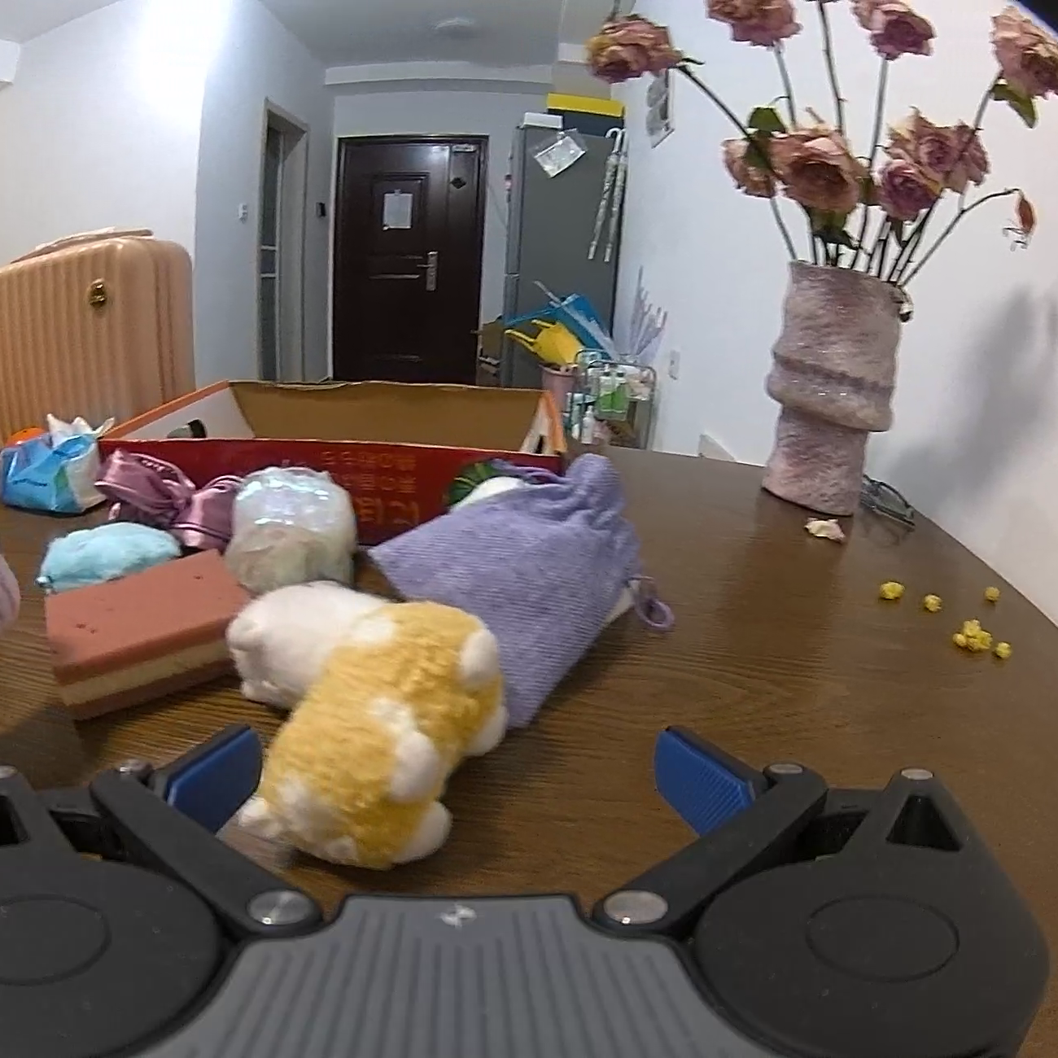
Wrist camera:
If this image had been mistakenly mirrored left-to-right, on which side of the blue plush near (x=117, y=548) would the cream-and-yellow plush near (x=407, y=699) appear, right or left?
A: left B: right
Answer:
A
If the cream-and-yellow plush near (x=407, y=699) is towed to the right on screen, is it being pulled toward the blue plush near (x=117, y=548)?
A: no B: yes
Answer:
A
